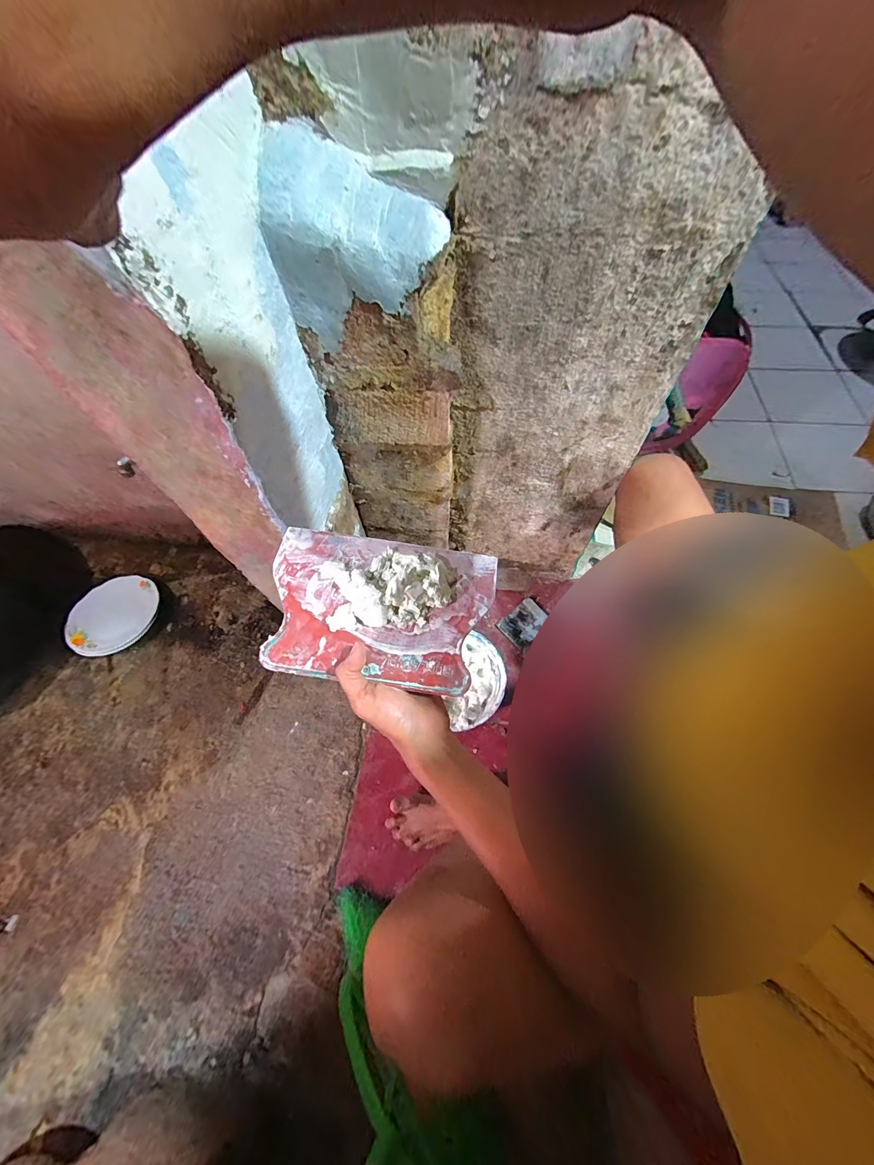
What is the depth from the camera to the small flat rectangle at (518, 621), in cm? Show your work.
Opposite edges: (507, 639), (541, 606)
Physical size across the line of sight ≈ 10.5 cm
Size in the image = √((541 - 507)² + (639 - 606)²) = 47 px
Focal length ≈ 370 px
Distance = focal length · physical size / size in the image = 370 · 10.5 / 47 = 82.7 cm
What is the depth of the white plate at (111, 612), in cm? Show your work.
Opposite edges: (70, 649), (155, 583)
Physical size across the line of sight ≈ 26.7 cm
Size in the image = √((155 - 70)² + (649 - 583)²) = 108 px
Distance = focal length · physical size / size in the image = 370 · 26.7 / 108 = 91.5 cm
